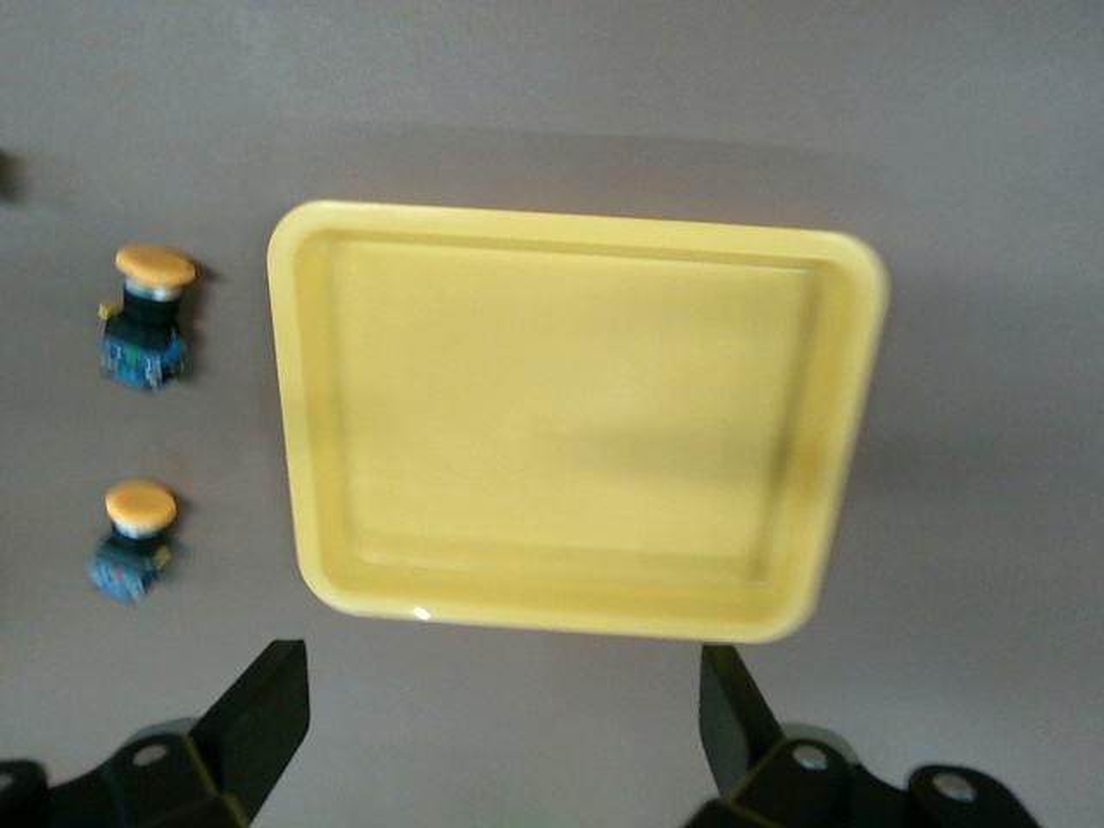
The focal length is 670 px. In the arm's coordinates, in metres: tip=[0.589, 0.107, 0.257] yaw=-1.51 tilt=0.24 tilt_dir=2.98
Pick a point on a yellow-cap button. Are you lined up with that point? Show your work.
Yellow-cap button: pixel (150, 266)
Going straight down, the gripper lands at: (556, 370)
Gap right in the image: about -0.220 m
Gap up in the image: about 0.067 m
Image right, in the arm's axes = (cos(yaw), sin(yaw)) = (cos(-1.51), sin(-1.51)) = (0.061, -0.998)
Image up, in the arm's axes = (-sin(yaw), cos(yaw)) = (0.998, 0.061)
Move = gap right * image right + gap up * image up = -0.220 * (0.061, -0.998) + 0.067 * (0.998, 0.061) = (0.053, 0.224) m
Target = tip + move = (0.589, 0.107) + (0.053, 0.224) = (0.642, 0.331) m
Length of the move = sqrt(0.053^2 + 0.224^2) = 0.230 m
Lined up (within 0.02 m)? 0.230 >= 0.02, so no
